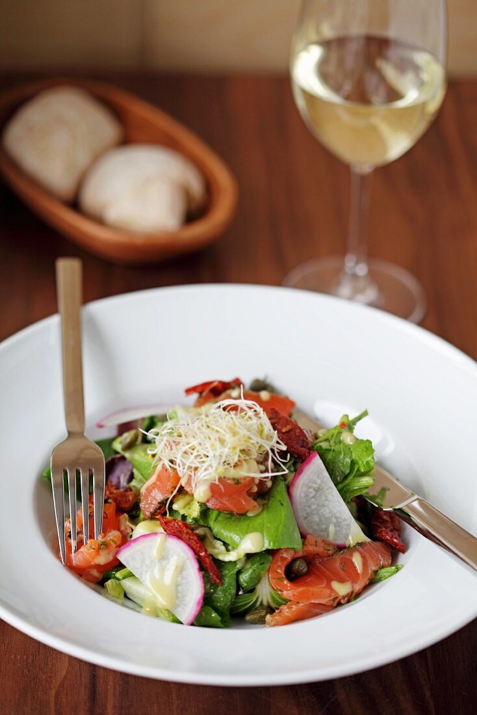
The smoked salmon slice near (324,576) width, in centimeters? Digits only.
3.5
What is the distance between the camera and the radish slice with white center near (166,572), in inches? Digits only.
22.9
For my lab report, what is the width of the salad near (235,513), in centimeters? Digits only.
15.7
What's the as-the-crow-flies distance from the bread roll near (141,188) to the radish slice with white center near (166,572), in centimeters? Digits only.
34.6
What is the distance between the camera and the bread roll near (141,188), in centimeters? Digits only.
84.8
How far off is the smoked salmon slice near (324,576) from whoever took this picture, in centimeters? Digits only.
59.1
